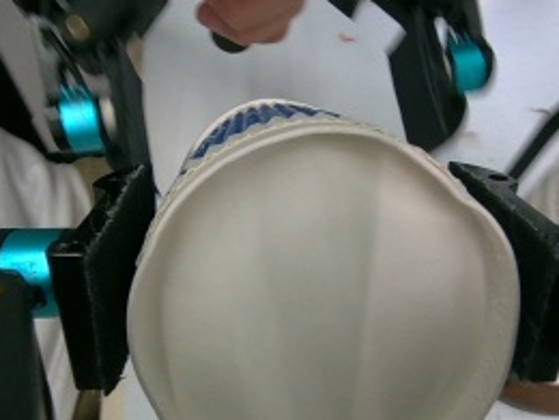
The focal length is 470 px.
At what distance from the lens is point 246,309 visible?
74 mm

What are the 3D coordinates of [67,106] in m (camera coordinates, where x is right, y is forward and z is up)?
(-0.057, 0.124, 0.028)

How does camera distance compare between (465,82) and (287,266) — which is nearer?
(287,266)

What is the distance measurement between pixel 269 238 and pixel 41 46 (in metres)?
0.098

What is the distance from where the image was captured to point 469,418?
0.267 ft

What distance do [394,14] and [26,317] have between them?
0.135 meters

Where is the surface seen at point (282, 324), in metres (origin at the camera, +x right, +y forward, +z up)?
(0.000, 0.075, -0.018)

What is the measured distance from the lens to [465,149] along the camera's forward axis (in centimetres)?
29.0

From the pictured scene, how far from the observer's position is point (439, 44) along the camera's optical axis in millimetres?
139

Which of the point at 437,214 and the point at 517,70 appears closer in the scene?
the point at 437,214

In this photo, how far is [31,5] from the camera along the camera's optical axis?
0.126 meters

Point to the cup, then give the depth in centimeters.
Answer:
[321, 319], 7.5 centimeters

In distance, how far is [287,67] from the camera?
0.328 m

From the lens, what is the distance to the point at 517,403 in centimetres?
22.0

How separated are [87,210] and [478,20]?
0.315m

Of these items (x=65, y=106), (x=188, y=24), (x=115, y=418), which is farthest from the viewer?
(x=188, y=24)

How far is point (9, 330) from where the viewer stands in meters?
0.060

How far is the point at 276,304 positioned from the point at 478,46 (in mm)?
105
